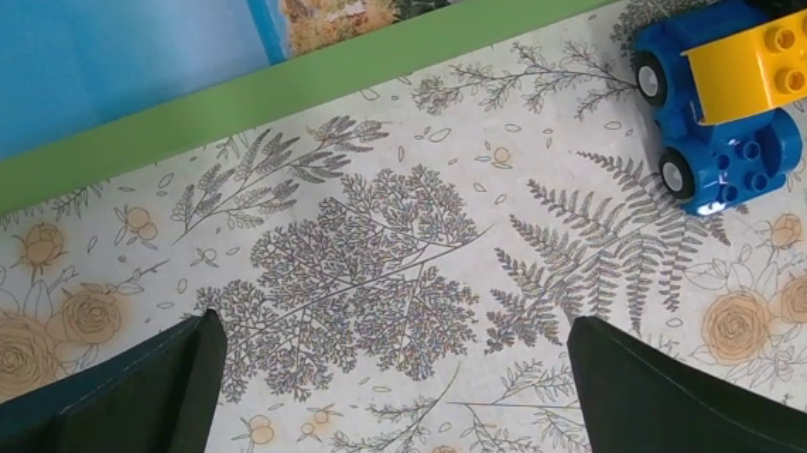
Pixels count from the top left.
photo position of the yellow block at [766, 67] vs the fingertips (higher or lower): higher
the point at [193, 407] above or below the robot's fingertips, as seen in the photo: below
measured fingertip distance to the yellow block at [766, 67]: 0.182 m
